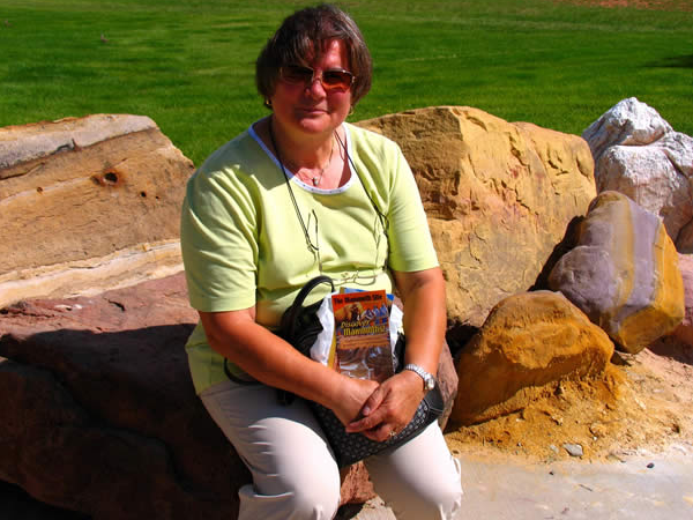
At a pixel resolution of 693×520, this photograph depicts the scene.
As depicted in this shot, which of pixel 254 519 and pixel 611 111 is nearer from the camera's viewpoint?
pixel 254 519

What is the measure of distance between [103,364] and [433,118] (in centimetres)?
207

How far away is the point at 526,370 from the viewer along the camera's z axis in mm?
3355

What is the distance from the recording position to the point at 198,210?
2.18 meters

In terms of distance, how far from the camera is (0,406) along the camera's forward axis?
2.68m

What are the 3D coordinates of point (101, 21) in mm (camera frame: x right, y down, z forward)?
(-4757, -4623, 15501)

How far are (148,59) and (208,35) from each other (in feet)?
10.2

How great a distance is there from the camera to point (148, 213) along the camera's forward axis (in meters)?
4.04

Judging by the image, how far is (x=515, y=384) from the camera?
3.42 meters

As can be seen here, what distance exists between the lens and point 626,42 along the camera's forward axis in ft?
45.2

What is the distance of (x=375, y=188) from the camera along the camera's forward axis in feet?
8.00

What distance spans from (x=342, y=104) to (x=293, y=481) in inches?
41.6

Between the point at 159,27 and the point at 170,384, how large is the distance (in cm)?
1385

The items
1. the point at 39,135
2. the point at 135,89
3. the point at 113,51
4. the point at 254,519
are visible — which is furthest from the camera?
the point at 113,51

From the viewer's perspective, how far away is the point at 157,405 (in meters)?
2.55

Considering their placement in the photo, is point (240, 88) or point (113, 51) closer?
point (240, 88)

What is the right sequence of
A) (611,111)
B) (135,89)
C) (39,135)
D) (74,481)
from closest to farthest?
(74,481), (39,135), (611,111), (135,89)

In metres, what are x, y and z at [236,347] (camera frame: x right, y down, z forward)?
(-0.30, 0.24, 2.15)

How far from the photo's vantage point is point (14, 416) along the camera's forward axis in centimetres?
267

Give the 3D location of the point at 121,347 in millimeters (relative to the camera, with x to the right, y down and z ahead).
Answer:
(-778, 302, 2768)

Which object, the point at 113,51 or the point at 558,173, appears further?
the point at 113,51

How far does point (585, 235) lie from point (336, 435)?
7.38 feet

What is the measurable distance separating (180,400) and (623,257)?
90.6 inches
